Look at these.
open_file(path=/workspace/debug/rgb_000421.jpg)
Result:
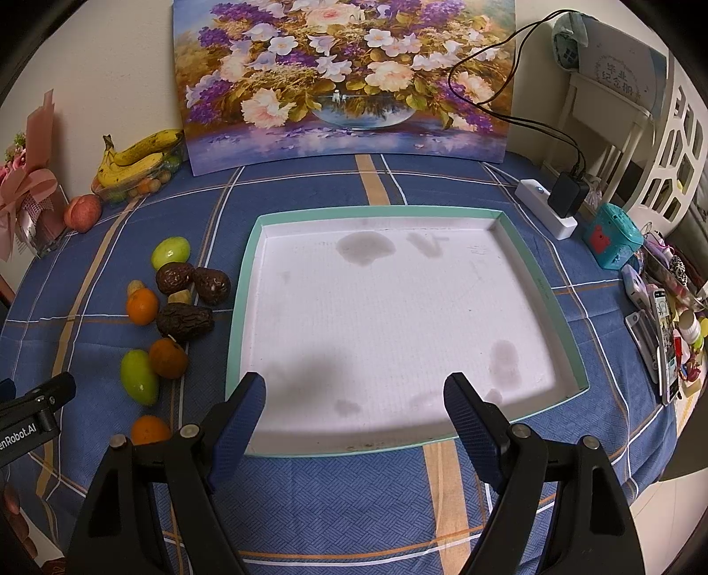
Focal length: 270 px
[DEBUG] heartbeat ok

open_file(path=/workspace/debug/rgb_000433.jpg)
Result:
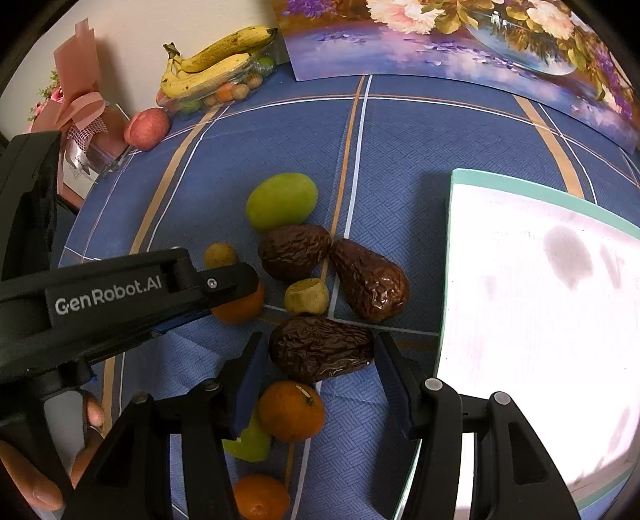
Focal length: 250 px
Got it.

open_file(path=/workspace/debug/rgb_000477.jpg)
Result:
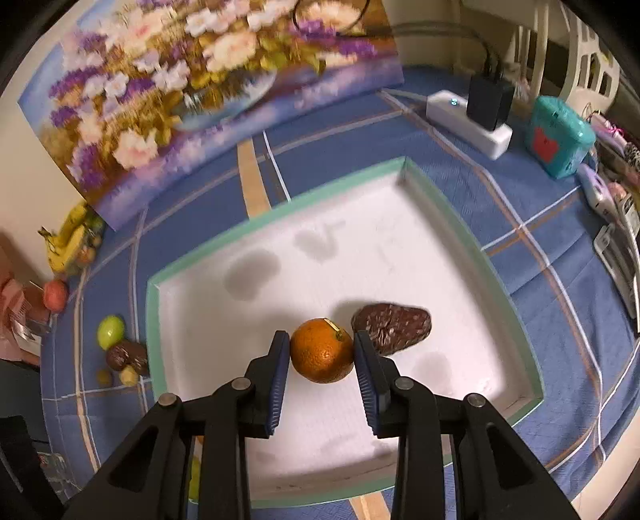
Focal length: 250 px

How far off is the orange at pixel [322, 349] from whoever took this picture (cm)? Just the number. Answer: 10.8
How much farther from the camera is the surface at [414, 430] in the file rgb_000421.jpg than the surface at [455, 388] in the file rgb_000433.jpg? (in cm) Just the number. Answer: 7.0
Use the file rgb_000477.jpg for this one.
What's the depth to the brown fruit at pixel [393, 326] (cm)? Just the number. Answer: 14.6
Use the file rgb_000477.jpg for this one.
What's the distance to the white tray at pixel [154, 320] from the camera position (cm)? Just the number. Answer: 20.7
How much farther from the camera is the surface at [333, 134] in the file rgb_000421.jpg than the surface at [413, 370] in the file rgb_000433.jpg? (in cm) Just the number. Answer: 30.1
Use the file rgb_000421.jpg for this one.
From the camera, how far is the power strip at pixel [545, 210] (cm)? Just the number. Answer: 32.1
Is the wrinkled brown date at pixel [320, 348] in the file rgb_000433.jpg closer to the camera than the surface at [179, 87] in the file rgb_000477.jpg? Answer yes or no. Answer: Yes.
